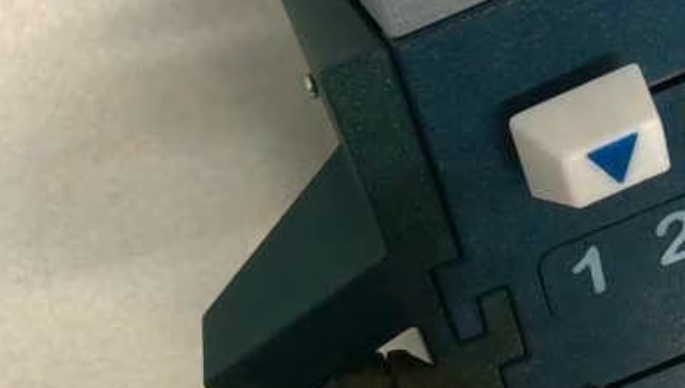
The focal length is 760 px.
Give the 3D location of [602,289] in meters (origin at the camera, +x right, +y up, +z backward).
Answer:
(0.045, -0.017, -0.129)

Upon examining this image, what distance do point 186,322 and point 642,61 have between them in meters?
0.15

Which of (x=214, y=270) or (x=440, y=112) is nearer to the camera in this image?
(x=440, y=112)

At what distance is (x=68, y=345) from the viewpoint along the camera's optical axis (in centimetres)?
21.4

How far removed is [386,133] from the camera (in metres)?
0.11

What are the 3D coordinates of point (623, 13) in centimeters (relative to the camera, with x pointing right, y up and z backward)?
(3.9, 2.5, -10.7)

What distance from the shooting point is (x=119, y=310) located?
212 millimetres

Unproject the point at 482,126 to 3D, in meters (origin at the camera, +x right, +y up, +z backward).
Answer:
(0.020, 0.010, -0.111)

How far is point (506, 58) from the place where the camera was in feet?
0.35

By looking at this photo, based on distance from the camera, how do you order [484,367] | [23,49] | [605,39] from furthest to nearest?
[23,49]
[484,367]
[605,39]

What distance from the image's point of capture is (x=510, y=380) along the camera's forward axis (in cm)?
13.5

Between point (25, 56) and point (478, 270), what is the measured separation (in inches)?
4.64

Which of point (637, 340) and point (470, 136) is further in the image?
point (637, 340)

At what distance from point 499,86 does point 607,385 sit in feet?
0.22

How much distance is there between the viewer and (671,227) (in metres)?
0.12

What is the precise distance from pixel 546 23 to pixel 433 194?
29 mm

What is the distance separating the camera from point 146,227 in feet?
0.66

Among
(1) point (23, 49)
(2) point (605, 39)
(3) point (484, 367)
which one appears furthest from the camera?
(1) point (23, 49)

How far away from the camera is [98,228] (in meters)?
0.20

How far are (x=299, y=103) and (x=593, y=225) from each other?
0.299ft

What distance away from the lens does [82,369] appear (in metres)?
0.22

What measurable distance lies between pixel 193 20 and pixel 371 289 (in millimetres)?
88

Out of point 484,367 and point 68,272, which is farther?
point 68,272
